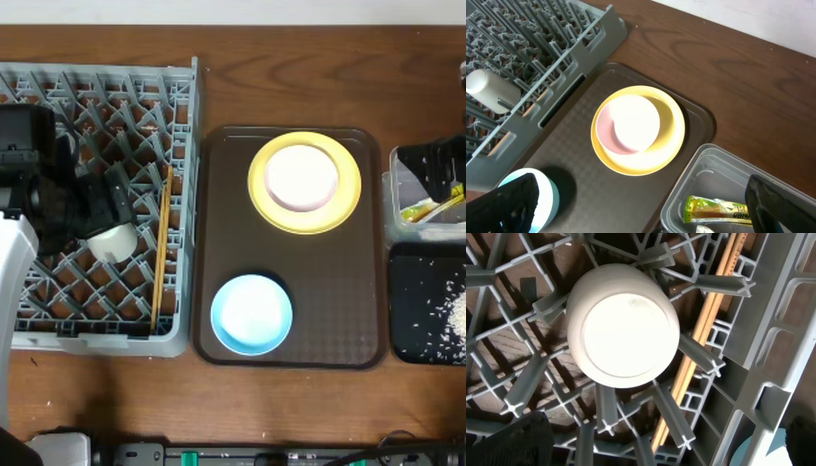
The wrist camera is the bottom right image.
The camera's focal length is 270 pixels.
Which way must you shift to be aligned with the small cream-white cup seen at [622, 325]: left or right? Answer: Left, judging by the image.
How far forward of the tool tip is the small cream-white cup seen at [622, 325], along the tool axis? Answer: Approx. 49mm.
